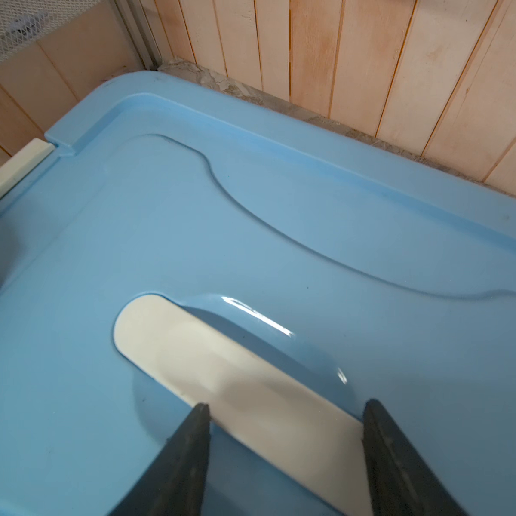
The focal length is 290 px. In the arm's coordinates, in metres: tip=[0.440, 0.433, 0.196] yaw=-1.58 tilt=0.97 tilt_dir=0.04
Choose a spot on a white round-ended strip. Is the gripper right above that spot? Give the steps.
White round-ended strip: pixel (267, 409)
Going straight down, the gripper lands at: (282, 417)
Offset right in the image ≈ -0.005 m
Offset up in the image ≈ 0.003 m
Image right, in the arm's axes = (cos(yaw), sin(yaw)) = (cos(-1.58), sin(-1.58)) = (-0.009, -1.000)
Image up, in the arm's axes = (-sin(yaw), cos(yaw)) = (1.000, -0.009)
Move = offset right × image right + offset up × image up = -0.005 × (-0.009, -1.000) + 0.003 × (1.000, -0.009) = (0.003, 0.005) m
Goal = tip + move = (0.440, 0.433) + (0.003, 0.005) = (0.443, 0.438) m
Distance to move = √(0.003² + 0.005²) = 0.006 m
Lined up (within 0.02 m)? 0.006 < 0.02, so yes
